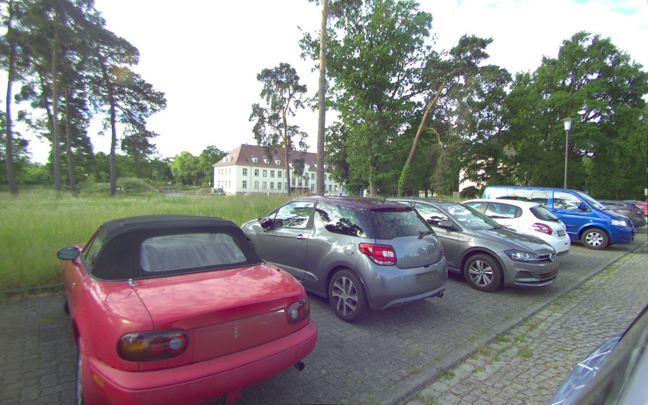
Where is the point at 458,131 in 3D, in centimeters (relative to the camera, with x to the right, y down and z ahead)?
(1647, -770, 3987)

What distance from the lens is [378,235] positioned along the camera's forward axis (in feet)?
12.6

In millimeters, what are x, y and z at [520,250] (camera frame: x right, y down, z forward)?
(3173, 797, 5294)

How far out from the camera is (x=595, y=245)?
10.9 m

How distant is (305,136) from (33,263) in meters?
50.0

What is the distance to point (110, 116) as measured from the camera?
37135 mm

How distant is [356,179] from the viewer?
229ft

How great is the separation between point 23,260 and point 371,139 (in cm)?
4213

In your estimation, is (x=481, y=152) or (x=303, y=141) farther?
(x=303, y=141)

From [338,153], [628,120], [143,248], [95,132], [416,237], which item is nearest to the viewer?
[143,248]

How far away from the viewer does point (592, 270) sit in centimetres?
733

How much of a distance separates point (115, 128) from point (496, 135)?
166 feet

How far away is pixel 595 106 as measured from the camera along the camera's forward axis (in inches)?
1866

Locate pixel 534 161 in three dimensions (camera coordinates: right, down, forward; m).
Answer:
(31.36, -5.28, 49.04)

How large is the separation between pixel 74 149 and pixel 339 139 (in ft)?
151

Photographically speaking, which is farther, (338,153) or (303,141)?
(338,153)

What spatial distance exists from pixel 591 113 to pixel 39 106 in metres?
74.4

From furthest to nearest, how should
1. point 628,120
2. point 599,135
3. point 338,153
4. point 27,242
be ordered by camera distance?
point 338,153 → point 628,120 → point 599,135 → point 27,242

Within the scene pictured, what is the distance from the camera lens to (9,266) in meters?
4.70

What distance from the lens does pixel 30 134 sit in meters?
41.2

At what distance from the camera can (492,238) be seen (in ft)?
18.4

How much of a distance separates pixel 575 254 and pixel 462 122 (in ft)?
113

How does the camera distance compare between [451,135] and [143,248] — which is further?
[451,135]
